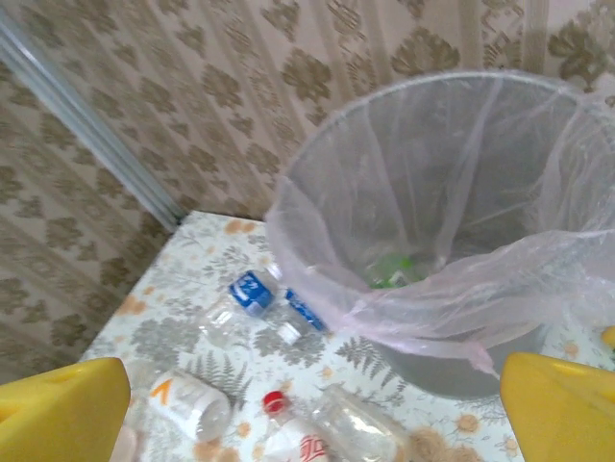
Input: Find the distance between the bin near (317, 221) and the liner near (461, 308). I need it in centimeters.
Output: Around 16.3 cm
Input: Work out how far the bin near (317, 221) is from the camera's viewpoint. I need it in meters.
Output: Around 0.350 m
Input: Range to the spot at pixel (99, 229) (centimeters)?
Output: Around 77.6 cm
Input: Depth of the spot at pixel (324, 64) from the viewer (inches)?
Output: Around 16.7 in
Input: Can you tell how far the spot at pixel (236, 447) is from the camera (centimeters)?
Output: Around 49.5 cm
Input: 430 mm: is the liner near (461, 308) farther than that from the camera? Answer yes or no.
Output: No
